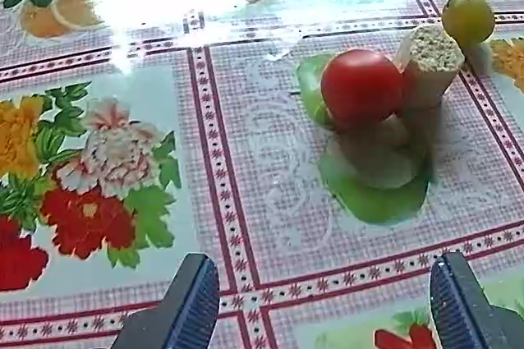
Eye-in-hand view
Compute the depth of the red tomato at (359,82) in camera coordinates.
0.194 m
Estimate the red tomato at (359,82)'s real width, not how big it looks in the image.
0.032 m
